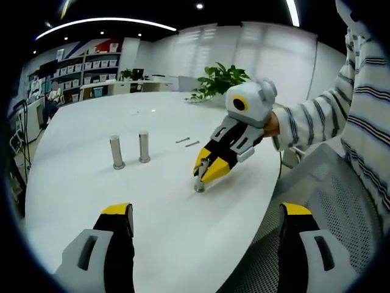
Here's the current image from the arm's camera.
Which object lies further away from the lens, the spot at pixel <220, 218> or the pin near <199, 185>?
pin near <199, 185>

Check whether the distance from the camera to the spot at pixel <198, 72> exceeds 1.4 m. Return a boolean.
true

